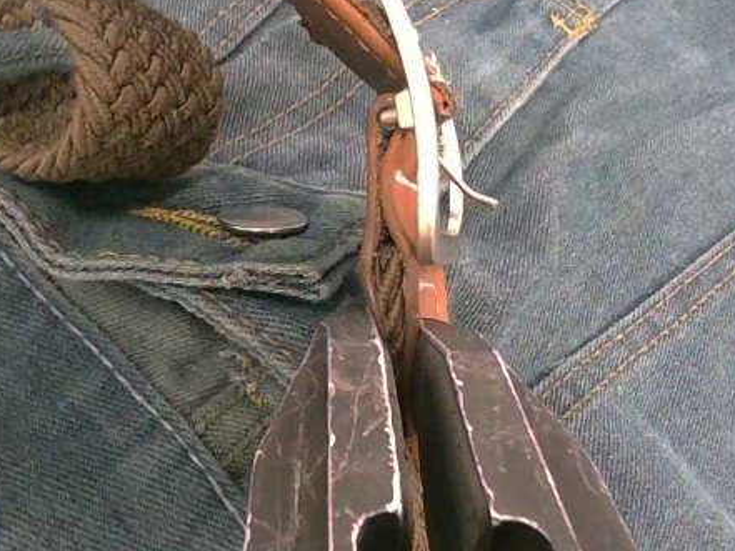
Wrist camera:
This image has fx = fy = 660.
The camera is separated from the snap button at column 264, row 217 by 13.6 centimetres.
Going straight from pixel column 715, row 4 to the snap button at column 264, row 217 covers 17.5 centimetres.
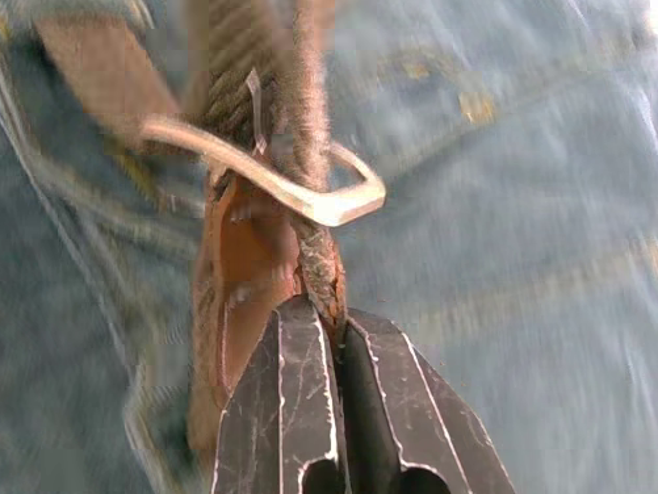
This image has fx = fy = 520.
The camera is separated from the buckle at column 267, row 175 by 9.4 centimetres.
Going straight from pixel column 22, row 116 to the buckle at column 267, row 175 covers 9.1 centimetres.
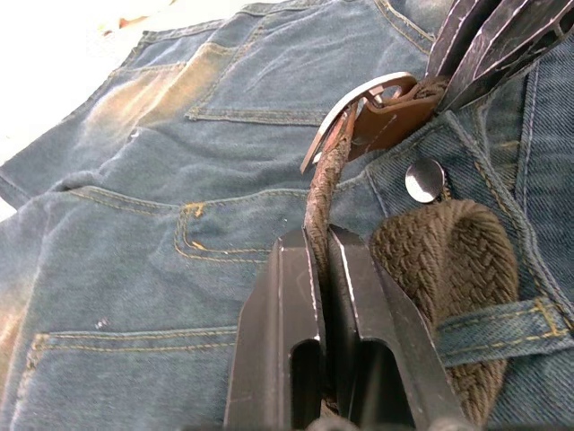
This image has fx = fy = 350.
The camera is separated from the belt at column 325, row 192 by 9.2 centimetres.
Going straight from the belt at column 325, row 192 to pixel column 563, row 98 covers 13.1 centimetres.
